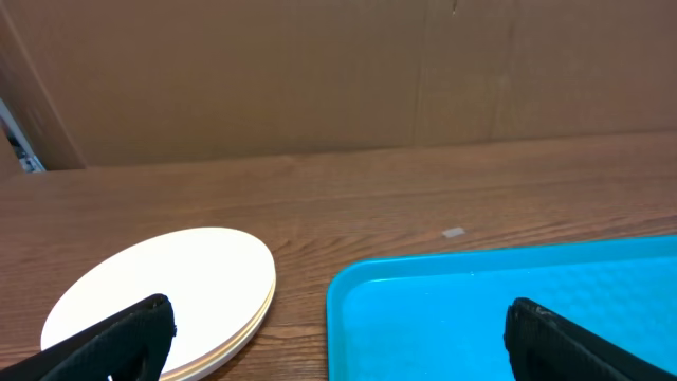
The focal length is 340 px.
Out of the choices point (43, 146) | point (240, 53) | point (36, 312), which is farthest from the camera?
point (43, 146)

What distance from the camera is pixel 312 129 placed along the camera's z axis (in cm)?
60.9

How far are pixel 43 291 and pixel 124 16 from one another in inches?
15.63

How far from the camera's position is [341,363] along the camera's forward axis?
25.9 centimetres

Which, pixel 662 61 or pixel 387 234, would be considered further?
pixel 662 61

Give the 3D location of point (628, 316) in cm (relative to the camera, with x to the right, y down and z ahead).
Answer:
(24.6, 10.7, 29.0)

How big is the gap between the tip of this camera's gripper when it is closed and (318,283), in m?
0.254

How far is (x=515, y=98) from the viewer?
0.597 metres

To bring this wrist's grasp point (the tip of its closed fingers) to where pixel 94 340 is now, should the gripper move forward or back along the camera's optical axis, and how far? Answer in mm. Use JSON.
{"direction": "back", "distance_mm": 29}

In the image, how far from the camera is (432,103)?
0.592 meters

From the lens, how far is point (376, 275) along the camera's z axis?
0.339 meters

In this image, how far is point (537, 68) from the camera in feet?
1.870

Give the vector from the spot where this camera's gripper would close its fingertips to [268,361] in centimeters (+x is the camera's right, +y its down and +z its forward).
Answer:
(-5.6, 10.0, 17.4)

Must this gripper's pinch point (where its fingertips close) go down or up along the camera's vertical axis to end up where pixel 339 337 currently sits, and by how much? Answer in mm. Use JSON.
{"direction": "down", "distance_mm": 85}

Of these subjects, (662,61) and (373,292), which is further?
(662,61)

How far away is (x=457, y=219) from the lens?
42.7cm

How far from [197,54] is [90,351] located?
0.561 m

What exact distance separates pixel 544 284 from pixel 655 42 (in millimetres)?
518

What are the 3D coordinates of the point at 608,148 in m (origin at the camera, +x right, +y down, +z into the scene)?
(0.463, -0.074, 0.587)

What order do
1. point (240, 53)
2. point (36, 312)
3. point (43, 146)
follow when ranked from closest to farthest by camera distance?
point (36, 312) < point (240, 53) < point (43, 146)

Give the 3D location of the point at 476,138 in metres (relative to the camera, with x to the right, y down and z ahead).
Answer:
(0.250, -0.099, 0.632)

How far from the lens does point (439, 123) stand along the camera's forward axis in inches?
24.13

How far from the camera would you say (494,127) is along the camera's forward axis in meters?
0.623

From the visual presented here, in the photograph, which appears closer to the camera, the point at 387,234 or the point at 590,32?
the point at 387,234

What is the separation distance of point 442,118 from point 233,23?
1.231 ft

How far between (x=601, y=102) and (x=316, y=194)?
540 mm

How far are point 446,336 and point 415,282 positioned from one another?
6.5cm
